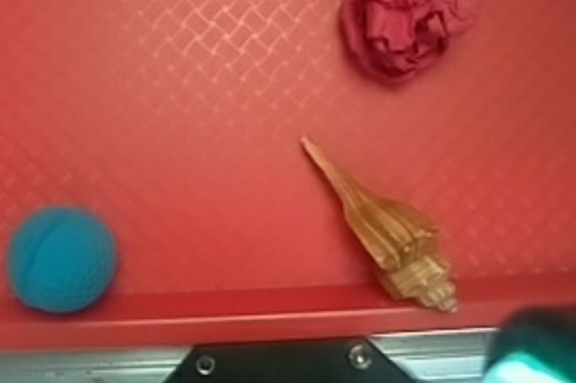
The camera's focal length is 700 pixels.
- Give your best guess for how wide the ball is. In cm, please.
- 4.0 cm.
